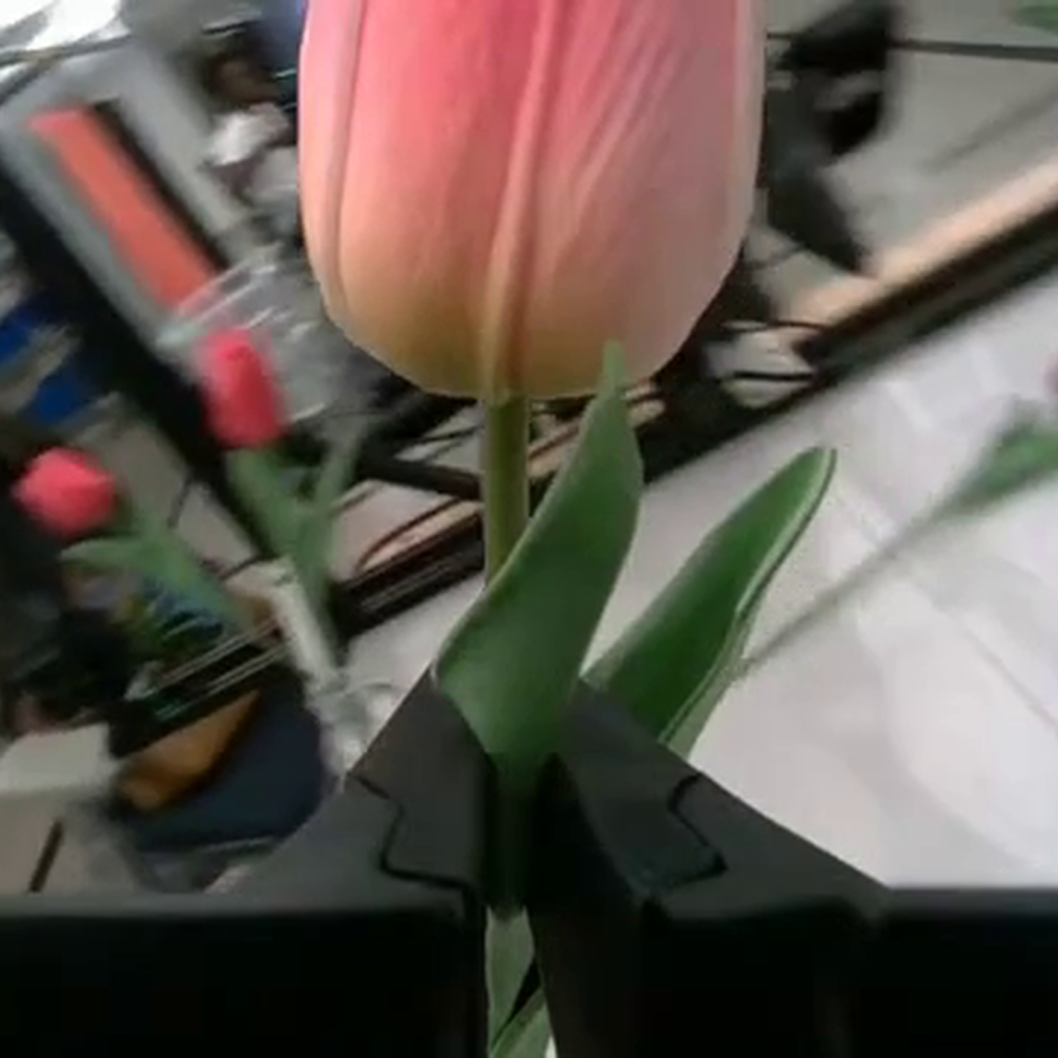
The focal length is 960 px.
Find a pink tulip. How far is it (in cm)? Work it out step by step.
Location: (236, 377)
Edge pixels: (229, 334), (254, 449)
Span in the image = √((254 - 229)² + (449 - 334)²) = 118 px
Physical span ≈ 5.8 cm
Distance = focal length × physical span / span in the image = 960 × 5.8 / 118 = 47.2 cm
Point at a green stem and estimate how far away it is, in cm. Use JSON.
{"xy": [504, 415], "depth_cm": 9.5}
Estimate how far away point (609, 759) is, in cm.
7.7
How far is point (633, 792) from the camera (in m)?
0.071
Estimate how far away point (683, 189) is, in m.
0.084
